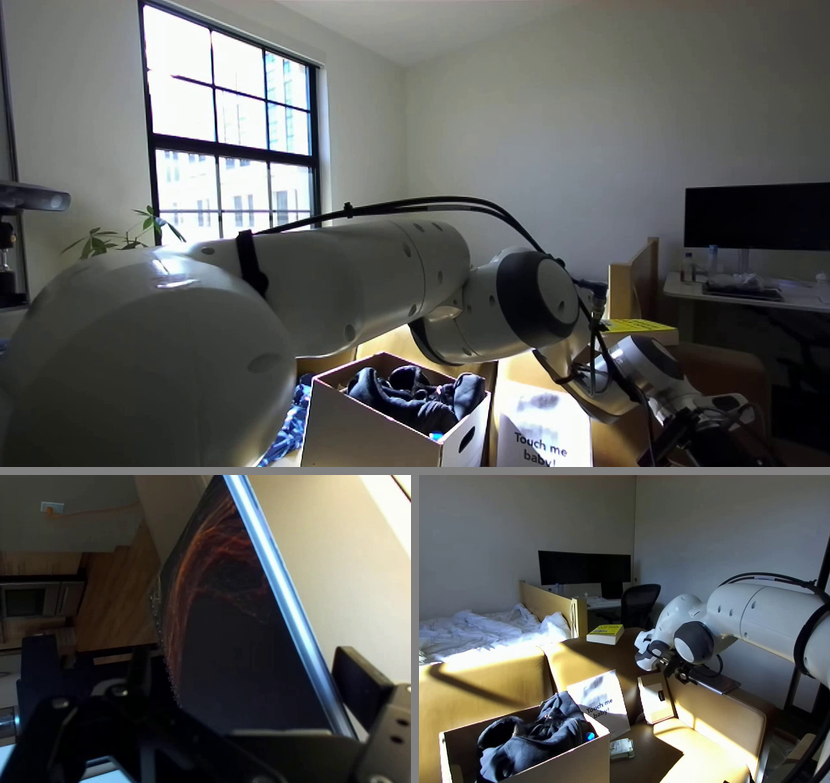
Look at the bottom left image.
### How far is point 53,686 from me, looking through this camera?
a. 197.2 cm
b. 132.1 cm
b

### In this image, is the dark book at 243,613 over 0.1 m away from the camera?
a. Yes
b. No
a

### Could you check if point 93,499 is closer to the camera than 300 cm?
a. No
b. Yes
b

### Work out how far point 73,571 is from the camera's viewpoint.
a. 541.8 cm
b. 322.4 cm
b

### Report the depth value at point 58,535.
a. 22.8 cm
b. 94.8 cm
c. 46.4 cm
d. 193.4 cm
d

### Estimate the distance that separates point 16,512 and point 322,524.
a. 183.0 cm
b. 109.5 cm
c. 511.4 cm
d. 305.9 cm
a

